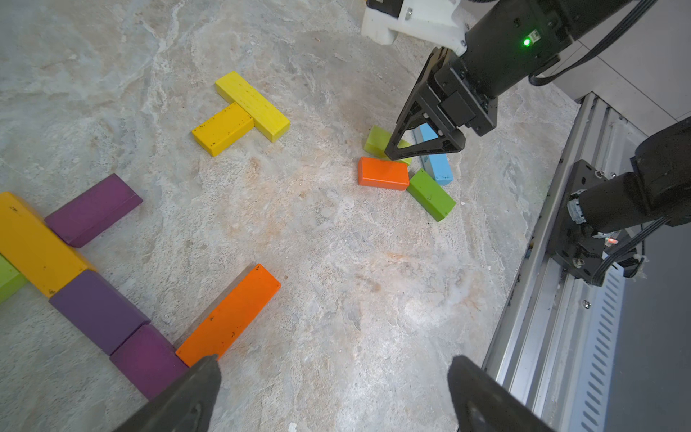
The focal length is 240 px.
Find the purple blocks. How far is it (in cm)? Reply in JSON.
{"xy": [93, 210], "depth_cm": 19.8}
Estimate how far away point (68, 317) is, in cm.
17.3
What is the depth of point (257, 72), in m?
0.303
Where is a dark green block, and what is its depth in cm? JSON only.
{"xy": [430, 194], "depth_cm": 29.1}
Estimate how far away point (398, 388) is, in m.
0.223
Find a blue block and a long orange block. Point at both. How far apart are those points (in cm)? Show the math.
Blue block: pixel (436, 164), depth ≈ 30.8 cm
Long orange block: pixel (230, 312), depth ≈ 19.9 cm
Gap across the image ≈ 25.7 cm
Depth gap = 30.8 − 19.9 = 10.9 cm
Distance = √(gap across the image² + depth gap²) = √(25.7² + 10.9²) = 27.9 cm
